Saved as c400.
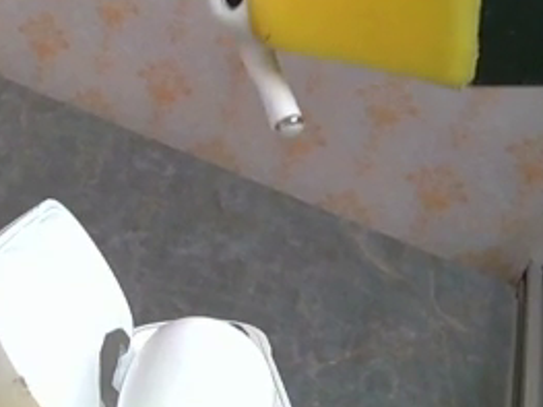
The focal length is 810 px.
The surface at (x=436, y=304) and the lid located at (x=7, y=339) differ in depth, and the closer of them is the lid located at (x=7, y=339).
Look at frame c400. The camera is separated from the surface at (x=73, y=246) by 8.8 cm.
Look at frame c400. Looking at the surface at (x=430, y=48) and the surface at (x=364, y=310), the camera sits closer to the surface at (x=430, y=48).
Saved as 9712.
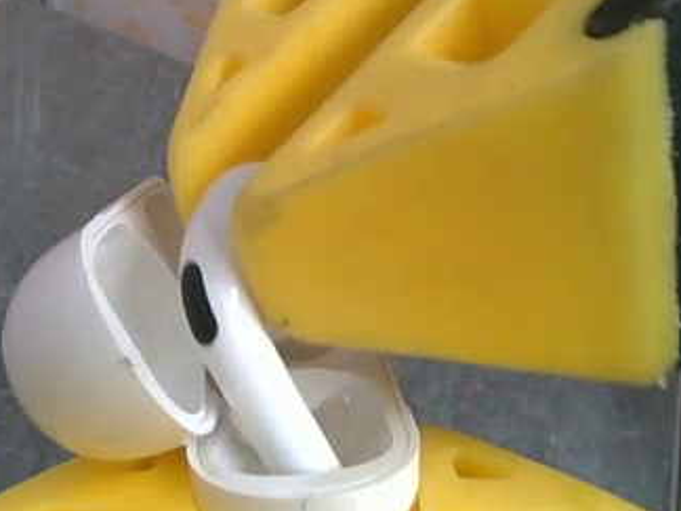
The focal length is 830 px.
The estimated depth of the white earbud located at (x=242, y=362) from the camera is 7.3 cm.
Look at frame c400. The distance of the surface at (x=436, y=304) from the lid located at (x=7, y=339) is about 63.2 cm.
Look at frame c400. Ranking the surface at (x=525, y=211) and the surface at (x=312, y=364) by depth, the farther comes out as the surface at (x=525, y=211).
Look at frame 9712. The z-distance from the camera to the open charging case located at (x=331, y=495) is 6.8 cm.
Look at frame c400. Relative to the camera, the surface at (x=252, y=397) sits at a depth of 7.5 cm.
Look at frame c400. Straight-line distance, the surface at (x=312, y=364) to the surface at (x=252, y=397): 50.3 cm.
